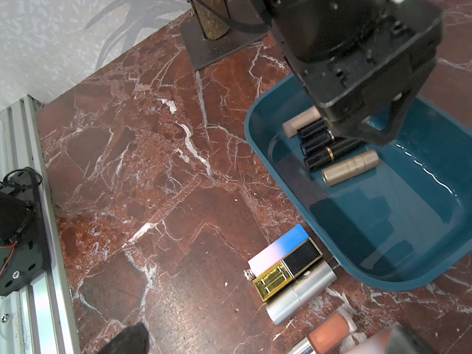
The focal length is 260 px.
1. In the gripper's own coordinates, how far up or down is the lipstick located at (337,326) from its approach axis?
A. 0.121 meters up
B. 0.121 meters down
B.
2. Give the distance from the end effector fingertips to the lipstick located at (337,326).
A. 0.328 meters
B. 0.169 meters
B.
